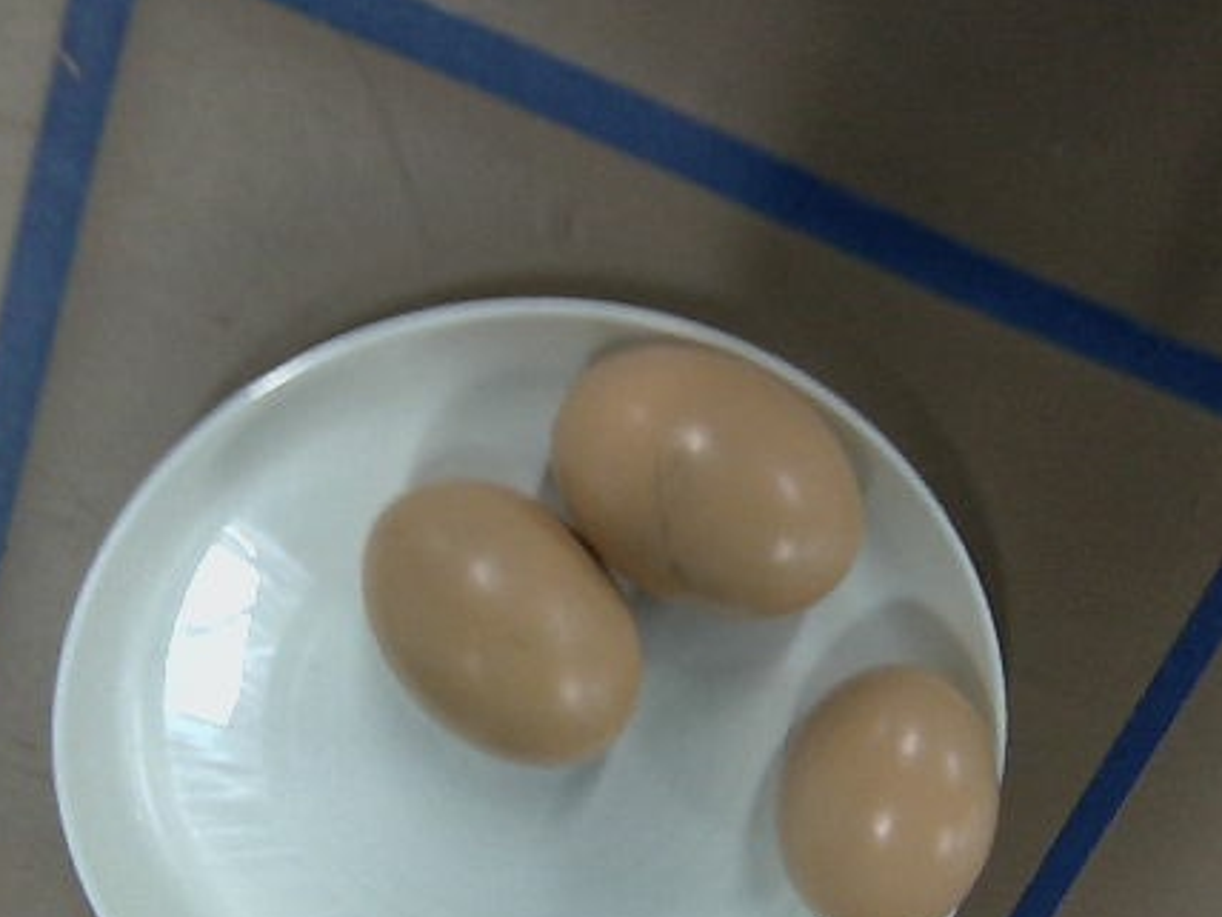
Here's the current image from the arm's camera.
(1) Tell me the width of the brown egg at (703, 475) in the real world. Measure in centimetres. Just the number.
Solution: 5.5
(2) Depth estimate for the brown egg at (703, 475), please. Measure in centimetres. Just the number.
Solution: 22.2
